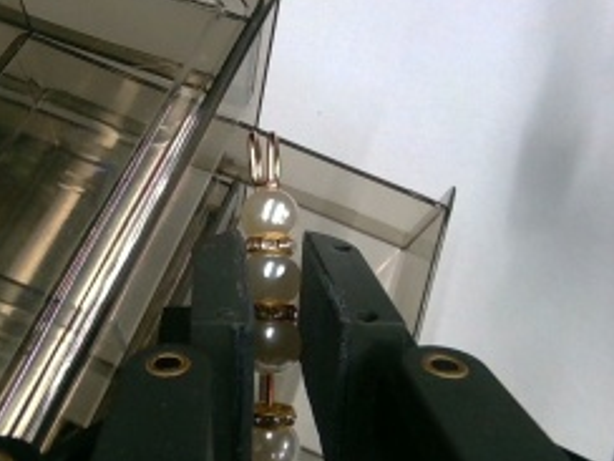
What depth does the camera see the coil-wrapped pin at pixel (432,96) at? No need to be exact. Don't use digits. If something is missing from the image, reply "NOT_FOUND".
NOT_FOUND
